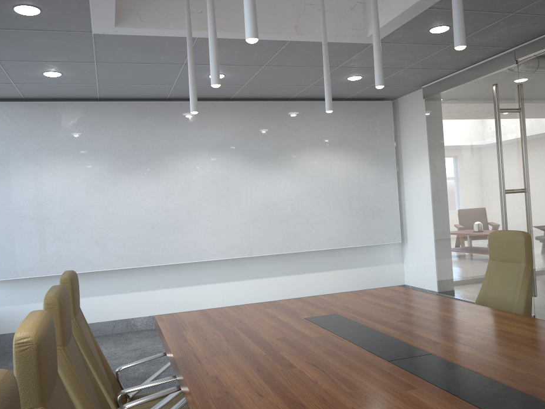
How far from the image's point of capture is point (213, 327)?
373cm

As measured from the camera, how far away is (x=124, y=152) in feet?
25.3

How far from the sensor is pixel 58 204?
741 centimetres

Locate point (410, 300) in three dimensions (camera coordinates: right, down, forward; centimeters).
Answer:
(113, 79, 426)

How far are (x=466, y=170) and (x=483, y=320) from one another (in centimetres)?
446

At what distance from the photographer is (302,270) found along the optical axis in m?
8.71

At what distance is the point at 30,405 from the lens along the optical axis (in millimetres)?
1620

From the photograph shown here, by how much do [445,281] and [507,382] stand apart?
607 cm

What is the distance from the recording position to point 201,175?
8.03 metres

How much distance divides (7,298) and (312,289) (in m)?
4.64

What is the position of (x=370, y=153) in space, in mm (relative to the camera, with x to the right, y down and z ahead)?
(1682, -869, 8910)

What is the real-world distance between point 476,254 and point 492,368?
5.24 metres

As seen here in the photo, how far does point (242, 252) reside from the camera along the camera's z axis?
8.19 meters

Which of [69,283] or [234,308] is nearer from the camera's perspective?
[69,283]

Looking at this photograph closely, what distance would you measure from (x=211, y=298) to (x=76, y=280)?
16.7 ft

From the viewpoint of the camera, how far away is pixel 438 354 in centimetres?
275

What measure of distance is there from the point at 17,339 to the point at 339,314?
8.66ft

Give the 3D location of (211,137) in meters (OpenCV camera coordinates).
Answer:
(-0.95, -1.04, 8.09)

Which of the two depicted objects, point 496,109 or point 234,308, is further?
point 496,109

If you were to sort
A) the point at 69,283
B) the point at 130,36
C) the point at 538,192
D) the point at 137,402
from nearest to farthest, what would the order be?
the point at 137,402 → the point at 69,283 → the point at 130,36 → the point at 538,192

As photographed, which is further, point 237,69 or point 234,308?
point 237,69

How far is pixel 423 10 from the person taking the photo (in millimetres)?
4901

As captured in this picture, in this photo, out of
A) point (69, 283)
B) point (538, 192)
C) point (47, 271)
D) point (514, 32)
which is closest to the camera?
point (69, 283)
